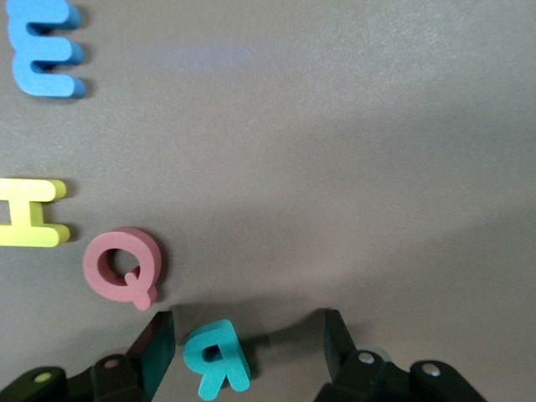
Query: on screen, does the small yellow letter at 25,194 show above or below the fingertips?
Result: above
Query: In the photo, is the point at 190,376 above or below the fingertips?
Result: below
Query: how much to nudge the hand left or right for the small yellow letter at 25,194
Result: left: 91 millimeters
